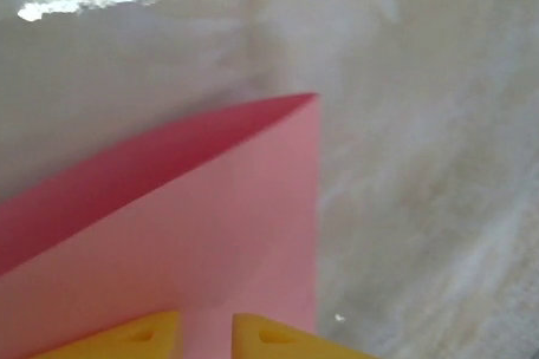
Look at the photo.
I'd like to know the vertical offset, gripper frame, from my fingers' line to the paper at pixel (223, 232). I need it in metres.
up: 0.018 meters
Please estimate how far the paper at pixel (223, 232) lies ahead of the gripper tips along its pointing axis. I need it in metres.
0.010 meters
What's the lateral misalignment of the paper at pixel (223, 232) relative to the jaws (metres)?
right: 0.003 meters
